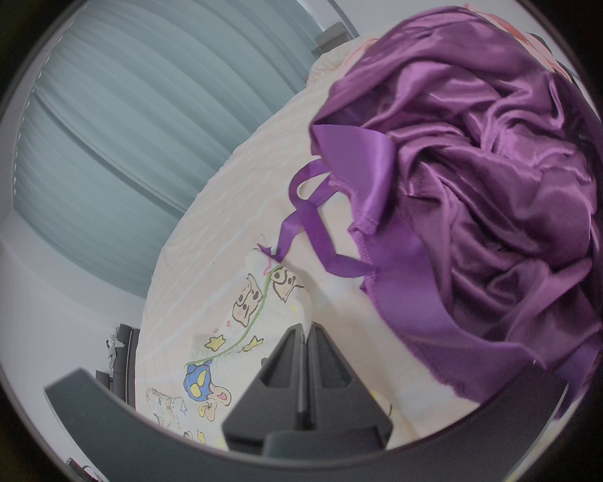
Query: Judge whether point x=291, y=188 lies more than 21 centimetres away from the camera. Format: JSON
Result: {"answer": false}
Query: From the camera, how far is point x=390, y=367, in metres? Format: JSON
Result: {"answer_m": 0.060}
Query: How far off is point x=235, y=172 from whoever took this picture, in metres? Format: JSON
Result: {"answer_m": 0.468}
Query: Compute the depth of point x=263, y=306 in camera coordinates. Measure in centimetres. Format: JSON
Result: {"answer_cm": 11.7}
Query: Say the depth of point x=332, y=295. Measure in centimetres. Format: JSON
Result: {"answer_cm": 9.9}
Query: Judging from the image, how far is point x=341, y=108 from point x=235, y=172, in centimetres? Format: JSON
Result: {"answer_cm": 47.9}
